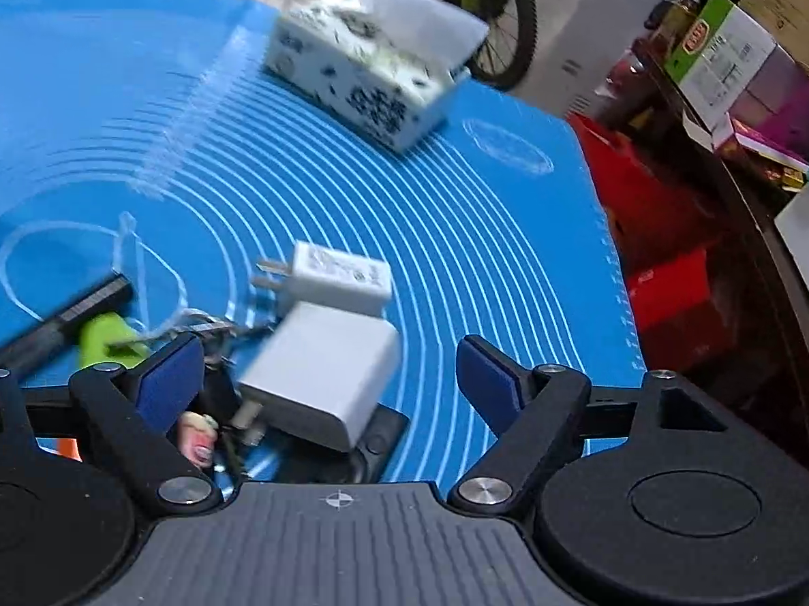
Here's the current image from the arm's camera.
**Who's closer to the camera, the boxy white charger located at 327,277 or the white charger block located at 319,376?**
The closer one is the white charger block.

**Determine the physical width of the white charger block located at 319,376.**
roughly 5.0 cm

